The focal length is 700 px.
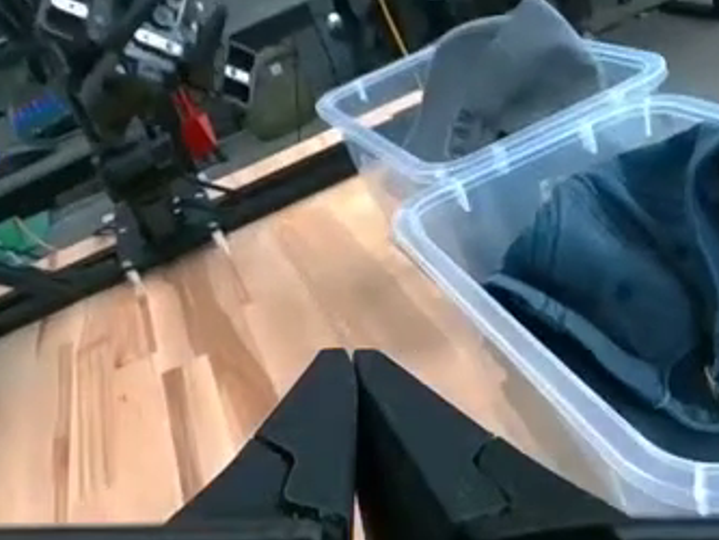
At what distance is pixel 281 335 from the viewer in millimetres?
609

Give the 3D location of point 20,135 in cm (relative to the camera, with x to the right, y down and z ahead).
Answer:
(-66.7, -26.5, 130.9)

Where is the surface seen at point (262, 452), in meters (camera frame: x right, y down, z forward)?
(-0.010, 0.018, 0.070)

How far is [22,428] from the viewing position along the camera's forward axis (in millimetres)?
606

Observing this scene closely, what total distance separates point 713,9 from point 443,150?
3208 mm

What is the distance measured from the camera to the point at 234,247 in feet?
2.571

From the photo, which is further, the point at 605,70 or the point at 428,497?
the point at 605,70

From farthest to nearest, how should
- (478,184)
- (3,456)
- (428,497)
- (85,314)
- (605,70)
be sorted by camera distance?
(85,314) → (3,456) → (605,70) → (478,184) → (428,497)

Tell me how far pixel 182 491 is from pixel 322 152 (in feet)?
1.724

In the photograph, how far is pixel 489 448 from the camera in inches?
2.92

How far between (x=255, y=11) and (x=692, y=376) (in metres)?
1.135

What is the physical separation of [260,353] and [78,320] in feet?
0.904

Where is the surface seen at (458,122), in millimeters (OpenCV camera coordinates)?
(82, -125, 600)

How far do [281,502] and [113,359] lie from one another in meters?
0.645

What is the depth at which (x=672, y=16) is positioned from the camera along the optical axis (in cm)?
338.6

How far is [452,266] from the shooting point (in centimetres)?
34.3

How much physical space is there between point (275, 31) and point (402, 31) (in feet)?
5.442

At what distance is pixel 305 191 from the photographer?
0.843m

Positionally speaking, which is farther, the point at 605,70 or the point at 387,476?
the point at 605,70

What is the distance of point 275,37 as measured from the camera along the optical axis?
1.241 meters

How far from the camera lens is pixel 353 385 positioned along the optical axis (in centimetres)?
9.0

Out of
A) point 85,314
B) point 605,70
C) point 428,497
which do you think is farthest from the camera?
point 85,314

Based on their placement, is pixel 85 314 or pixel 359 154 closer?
pixel 359 154
